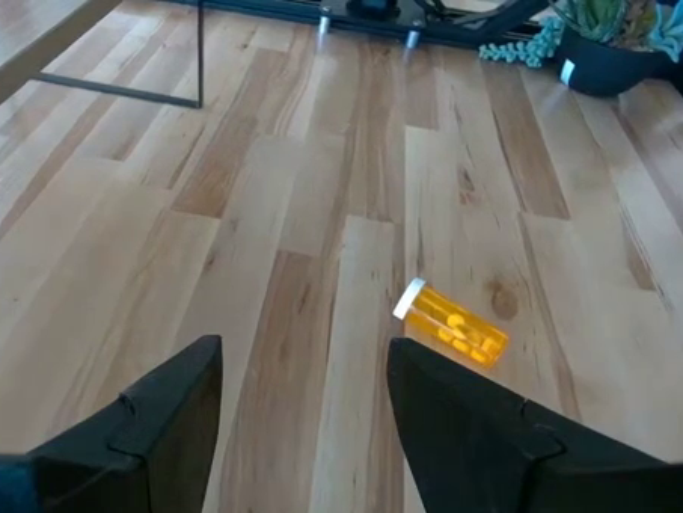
Q: distance camera the yellowish bottle at (425, 310)
A: 296mm
Q: the yellowish bottle at (425, 310) how wide
A: 23mm
Q: wondering how long the yellowish bottle at (425, 310) is
A: 64mm
